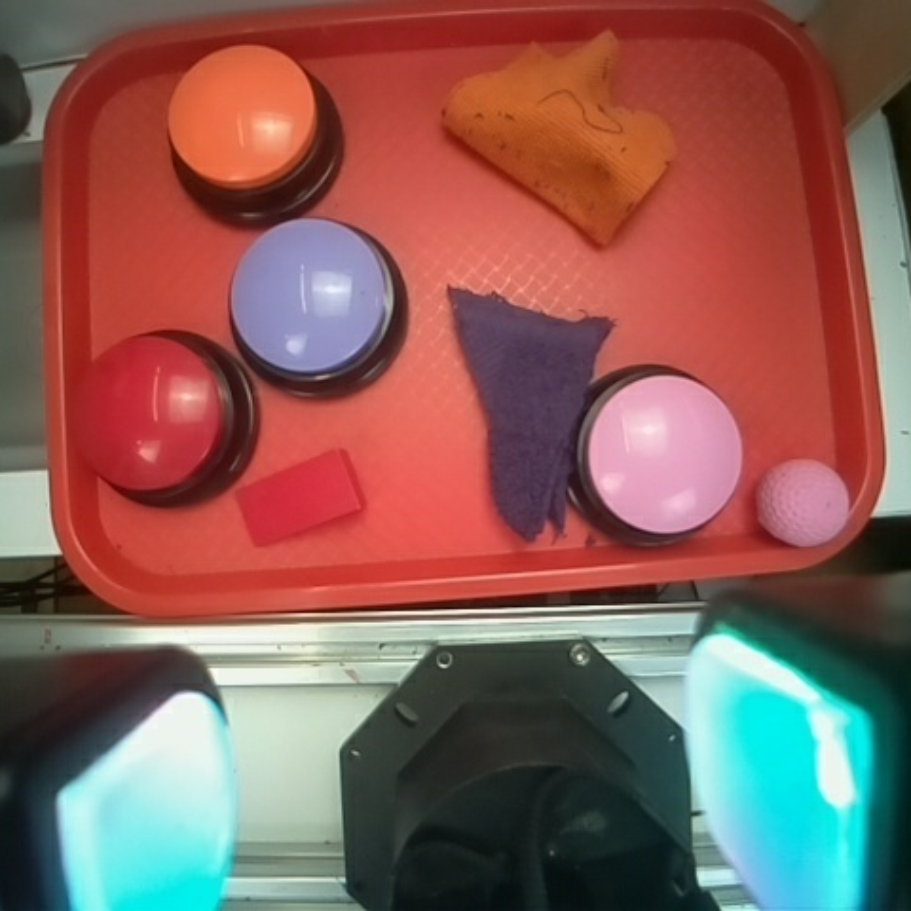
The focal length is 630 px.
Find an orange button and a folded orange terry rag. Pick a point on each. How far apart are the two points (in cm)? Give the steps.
Orange button: pixel (247, 118), depth ~ 28.6 cm
Folded orange terry rag: pixel (566, 130), depth ~ 27.8 cm
Gap across the image ~ 14.8 cm
Depth gap = 28.6 - 27.8 = 0.8 cm
Distance = sqrt(gap across the image**2 + depth gap**2) = sqrt(14.8**2 + 0.8**2) = 14.8 cm
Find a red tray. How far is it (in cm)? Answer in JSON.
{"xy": [777, 230], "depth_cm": 32.5}
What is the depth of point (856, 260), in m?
0.311
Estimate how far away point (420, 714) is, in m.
0.282
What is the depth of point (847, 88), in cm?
31.7
